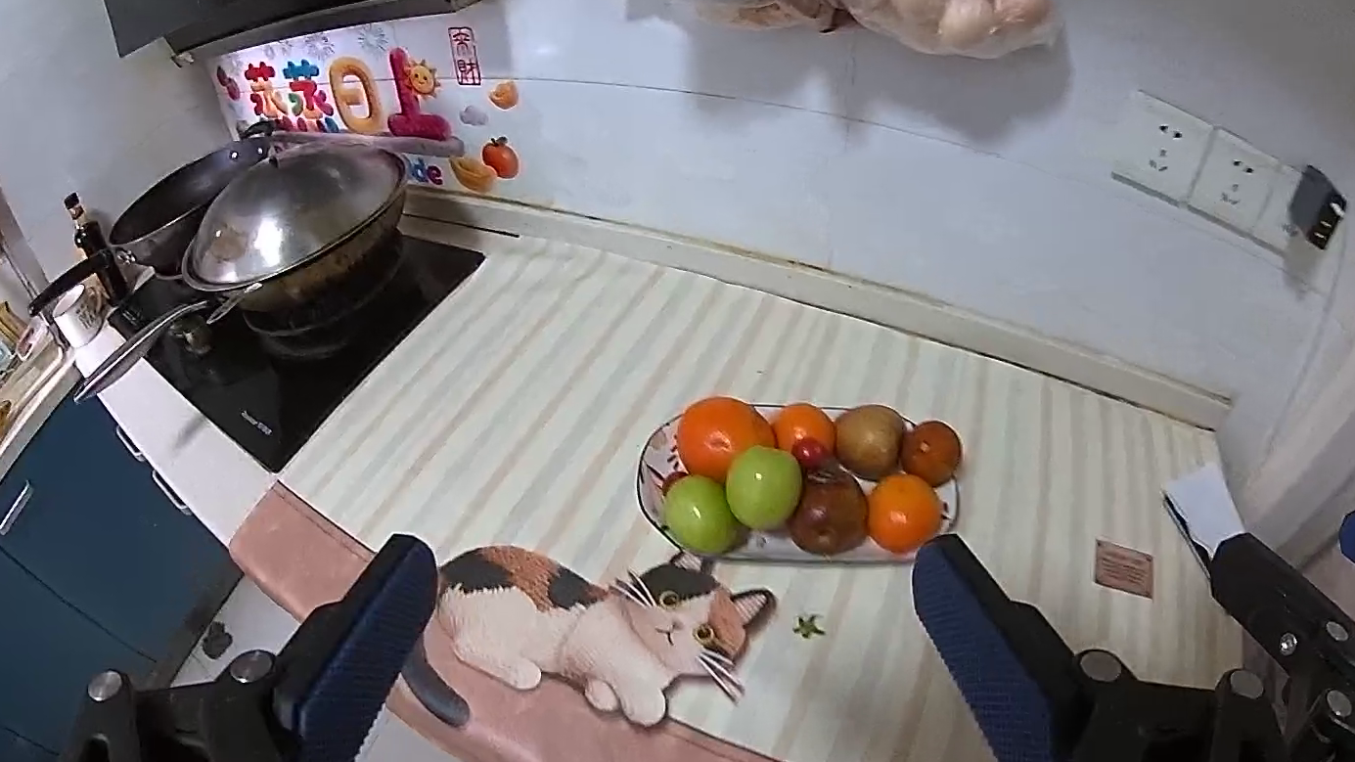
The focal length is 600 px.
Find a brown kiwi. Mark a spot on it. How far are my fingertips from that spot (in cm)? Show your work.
Where the fingertips would meet: pixel (669, 521), depth ≈ 13.1 cm
Brown kiwi: pixel (869, 441), depth ≈ 47.2 cm
Forward = object depth − fingertip depth = 47.2 − 13.1 = 34.1 cm
Right of the fingertips ≈ 16.3 cm
Down from the fingertips ≈ 2.8 cm
Distance = √(forward² + right² + down²) = √(34.1² + 16.3² + 2.8²) = 37.9 cm
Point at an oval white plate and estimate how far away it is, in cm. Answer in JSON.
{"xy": [952, 516], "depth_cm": 45.2}
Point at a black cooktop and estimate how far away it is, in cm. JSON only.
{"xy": [306, 368], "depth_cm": 63.7}
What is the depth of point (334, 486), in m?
0.522
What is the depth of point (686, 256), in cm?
72.2
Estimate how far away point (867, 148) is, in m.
0.541
